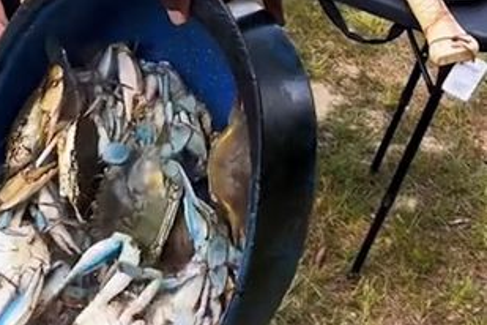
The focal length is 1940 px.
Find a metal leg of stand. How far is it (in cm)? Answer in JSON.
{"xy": [402, 169], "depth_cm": 265.1}
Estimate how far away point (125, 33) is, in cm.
163.8
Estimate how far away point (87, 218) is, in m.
1.642
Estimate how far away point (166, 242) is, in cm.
159.2
